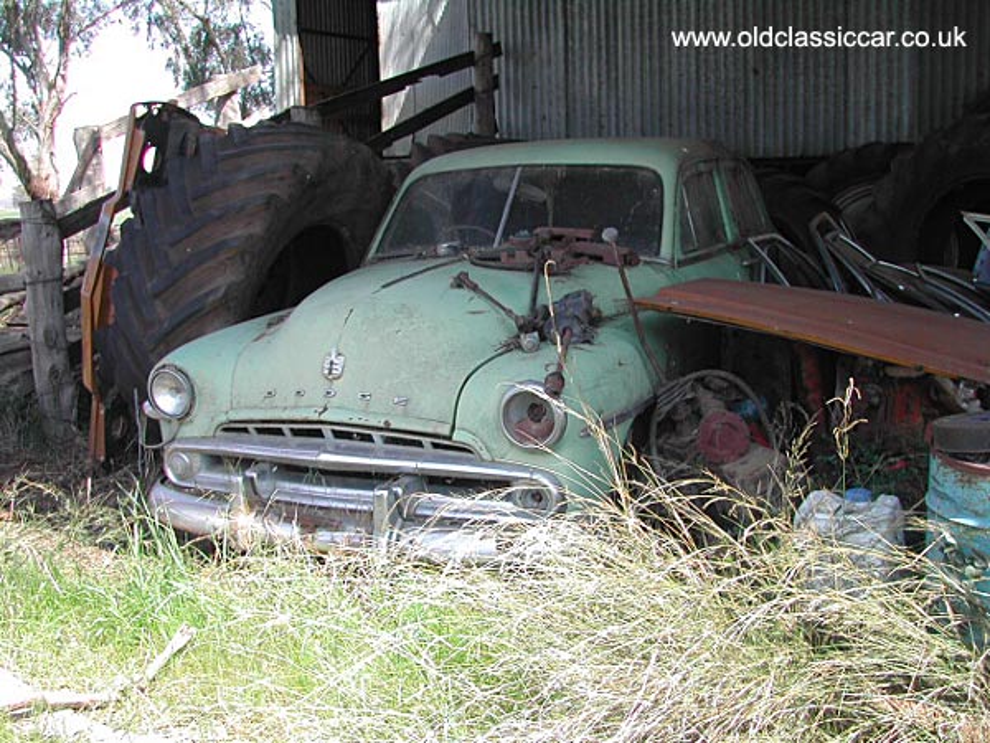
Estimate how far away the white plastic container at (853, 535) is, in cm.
342.4
